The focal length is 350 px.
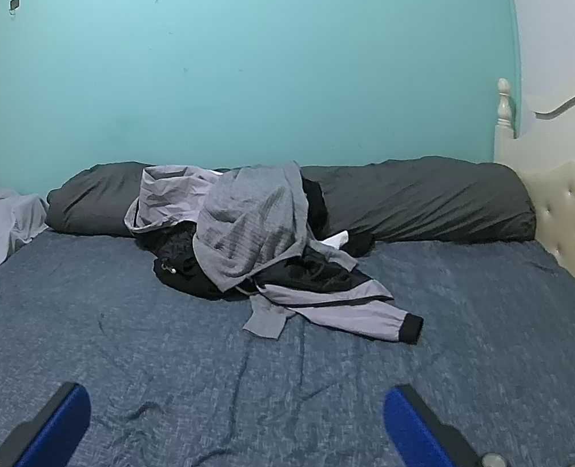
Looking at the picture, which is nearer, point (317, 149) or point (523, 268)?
point (523, 268)

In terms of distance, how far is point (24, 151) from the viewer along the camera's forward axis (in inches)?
46.57

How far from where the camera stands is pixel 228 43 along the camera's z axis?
105.9cm

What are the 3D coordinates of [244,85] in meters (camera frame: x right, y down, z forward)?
(-0.131, -0.511, 1.135)

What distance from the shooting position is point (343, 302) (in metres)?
0.708

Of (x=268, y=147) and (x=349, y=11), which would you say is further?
(x=268, y=147)

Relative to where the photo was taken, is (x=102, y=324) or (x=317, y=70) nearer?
(x=102, y=324)

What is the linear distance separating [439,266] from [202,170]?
0.727 metres

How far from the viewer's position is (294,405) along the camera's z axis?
19.81 inches

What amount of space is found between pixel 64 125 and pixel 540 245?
178.8cm

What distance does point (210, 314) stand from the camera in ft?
2.362

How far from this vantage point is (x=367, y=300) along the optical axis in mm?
712

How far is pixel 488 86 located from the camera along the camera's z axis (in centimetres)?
104.6

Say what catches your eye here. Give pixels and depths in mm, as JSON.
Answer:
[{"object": "grey knit garment", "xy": [251, 232], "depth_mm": 751}, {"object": "black cuff", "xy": [410, 329], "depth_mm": 628}]

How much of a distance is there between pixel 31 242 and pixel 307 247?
106.1cm

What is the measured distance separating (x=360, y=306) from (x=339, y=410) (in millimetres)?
244

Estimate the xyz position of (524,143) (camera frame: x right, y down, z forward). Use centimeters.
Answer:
(80.8, -33.4, 97.4)

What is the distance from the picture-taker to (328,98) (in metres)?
1.152
